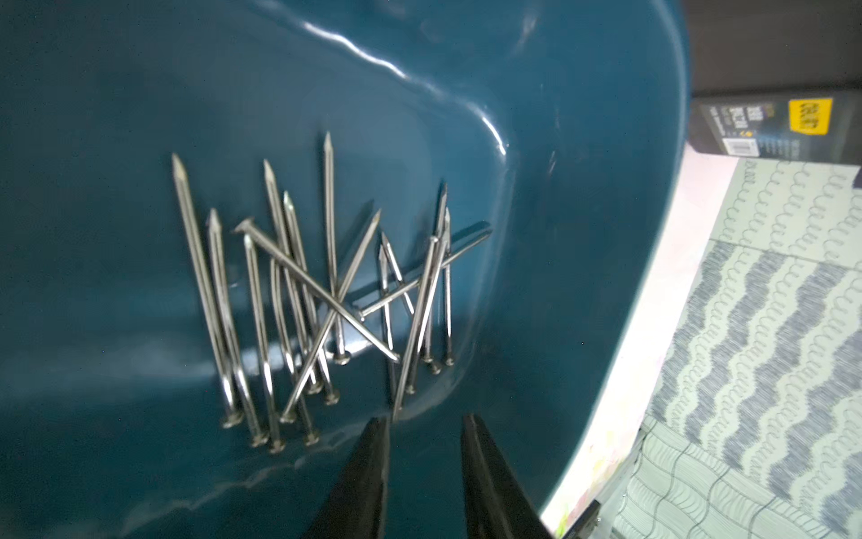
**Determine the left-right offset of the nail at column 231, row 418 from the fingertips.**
Maybe 60 millimeters to the left.

